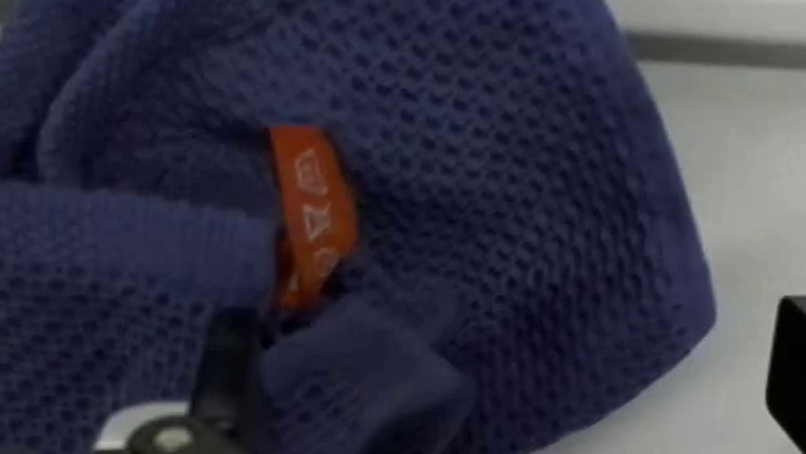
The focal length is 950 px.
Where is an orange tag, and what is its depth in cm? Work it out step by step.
Location: (316, 210)
Endpoints: (312, 128), (317, 302)
Size in pixels = sqrt((317 - 312)^2 + (302 - 128)^2) = 174 px
Physical size ≈ 3.8 cm
Depth = focal length * physical size / size in pixels = 950 * 3.8 / 174 = 20.7 cm
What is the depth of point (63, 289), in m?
0.189
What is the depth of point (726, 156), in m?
0.244
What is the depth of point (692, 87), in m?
0.236
